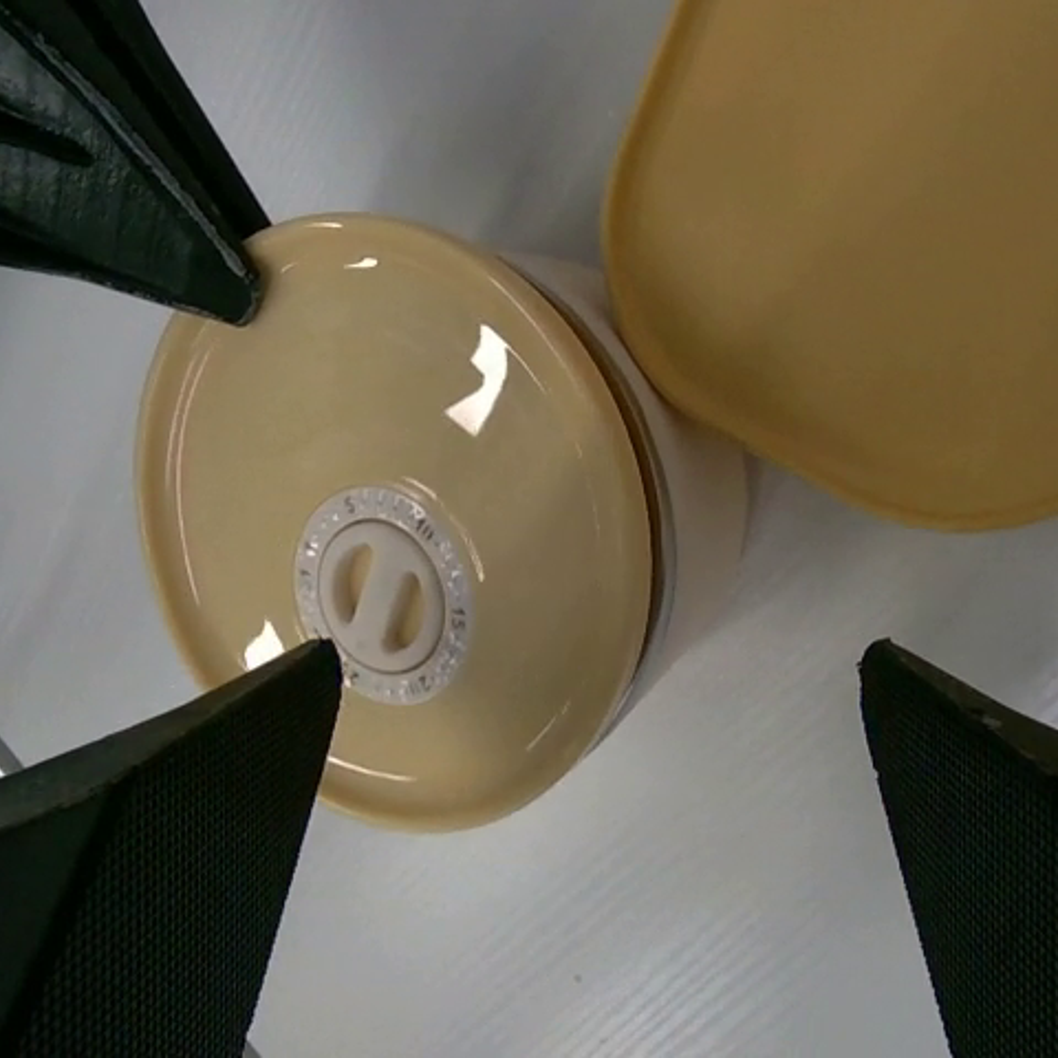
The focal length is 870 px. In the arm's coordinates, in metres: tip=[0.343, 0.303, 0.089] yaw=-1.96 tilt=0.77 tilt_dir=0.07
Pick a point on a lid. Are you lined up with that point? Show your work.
Lid: at (948, 258)
Going straight down, the gripper lands at: (595, 653)
Offset right in the image ~ 0.051 m
Offset up in the image ~ 0.065 m
Image right, in the arm's axes = (cos(yaw), sin(yaw)) = (cos(-1.96), sin(-1.96)) = (-0.379, -0.925)
Image up, in the arm's axes = (-sin(yaw), cos(yaw)) = (0.925, -0.379)
Move = offset right * image right + offset up * image up = 0.051 * (-0.379, -0.925) + 0.065 * (0.925, -0.379) = (0.041, -0.072) m
New position = tip + move = (0.343, 0.303) + (0.041, -0.072) = (0.384, 0.231) m
Distance to move = sqrt(0.041**2 + (-0.072)**2) = 0.083 m
Lined up (within 0.02 m)? 0.083 >= 0.02, so no
